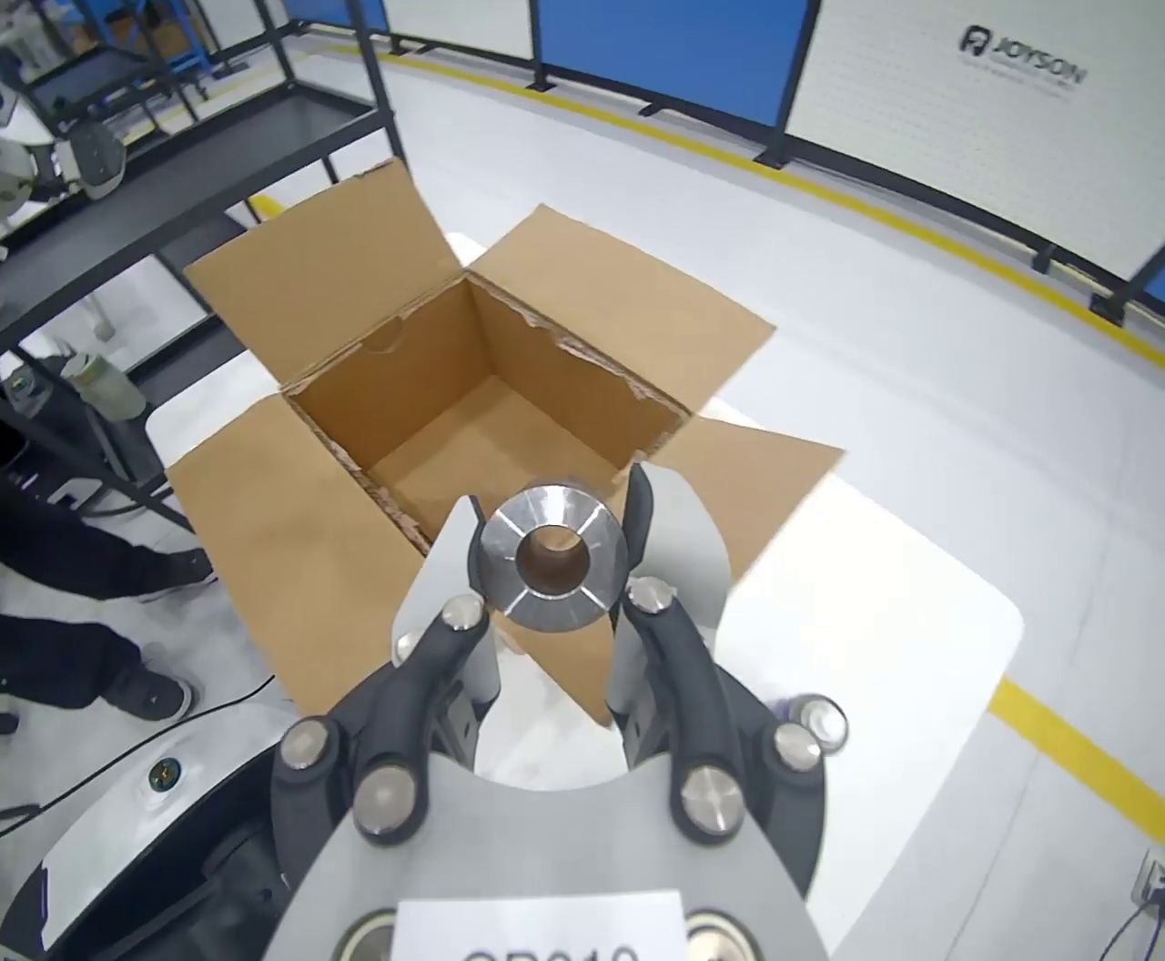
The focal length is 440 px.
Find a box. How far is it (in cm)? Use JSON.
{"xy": [430, 381], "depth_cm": 52.8}
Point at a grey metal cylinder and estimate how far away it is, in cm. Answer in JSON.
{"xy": [552, 561], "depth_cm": 11.1}
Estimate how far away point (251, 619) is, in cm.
28.6
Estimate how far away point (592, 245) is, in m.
0.451
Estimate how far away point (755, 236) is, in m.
1.699
